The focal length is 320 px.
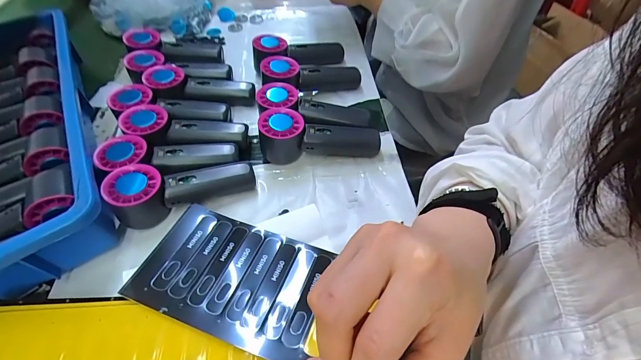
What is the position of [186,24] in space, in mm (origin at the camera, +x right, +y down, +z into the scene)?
(-265, -309, 641)

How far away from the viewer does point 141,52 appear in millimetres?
503

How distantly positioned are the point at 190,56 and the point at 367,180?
0.40 meters

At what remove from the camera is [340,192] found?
1.303 feet

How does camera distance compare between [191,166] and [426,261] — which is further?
[191,166]

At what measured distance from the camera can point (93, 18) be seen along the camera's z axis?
2.242ft

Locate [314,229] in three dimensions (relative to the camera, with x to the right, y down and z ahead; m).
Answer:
(-0.007, 0.056, 0.365)

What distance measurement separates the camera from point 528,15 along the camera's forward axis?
50.6 cm

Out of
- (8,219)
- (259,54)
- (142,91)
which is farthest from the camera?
(259,54)

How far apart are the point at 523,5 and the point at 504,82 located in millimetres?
174

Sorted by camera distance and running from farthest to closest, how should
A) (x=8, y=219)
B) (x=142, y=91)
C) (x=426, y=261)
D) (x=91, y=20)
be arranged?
(x=91, y=20), (x=142, y=91), (x=8, y=219), (x=426, y=261)

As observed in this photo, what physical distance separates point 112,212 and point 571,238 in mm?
415

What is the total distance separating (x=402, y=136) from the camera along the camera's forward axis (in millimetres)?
688

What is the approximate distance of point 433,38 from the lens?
0.49 meters

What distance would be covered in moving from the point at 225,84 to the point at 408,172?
0.51 meters

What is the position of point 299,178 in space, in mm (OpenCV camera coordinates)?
(-26, -2, 410)

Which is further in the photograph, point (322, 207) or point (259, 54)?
point (259, 54)

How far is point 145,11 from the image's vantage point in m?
0.63

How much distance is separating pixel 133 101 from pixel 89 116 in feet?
0.34

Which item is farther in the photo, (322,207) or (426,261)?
(322,207)

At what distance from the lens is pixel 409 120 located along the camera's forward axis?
658 mm

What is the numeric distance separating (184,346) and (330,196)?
213 millimetres

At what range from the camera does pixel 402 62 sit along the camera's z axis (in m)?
0.51
